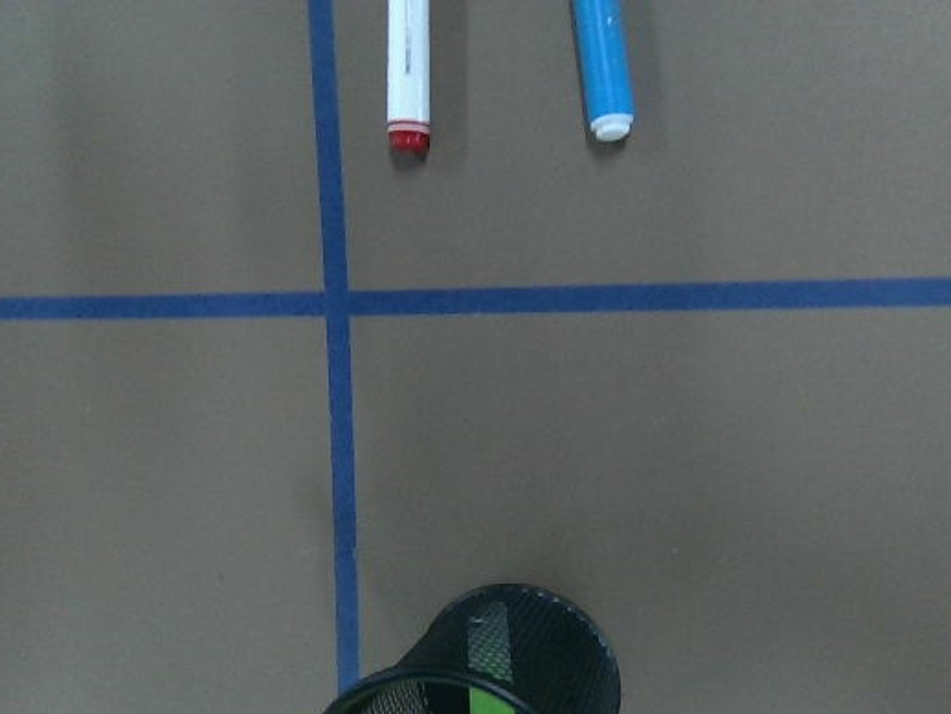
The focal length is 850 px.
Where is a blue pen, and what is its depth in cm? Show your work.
Location: (595, 37)
Endpoints: (583, 72), (626, 66)
Size in pixels = sqrt((626 - 583)**2 + (72 - 66)**2) = 43 px
Real size ~ 1.4 cm
Distance from the camera = focal length * real size / size in pixels = 850 * 1.4 / 43 = 27.7 cm
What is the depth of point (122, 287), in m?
0.327
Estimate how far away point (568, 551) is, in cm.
31.3
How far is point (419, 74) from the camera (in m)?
0.284
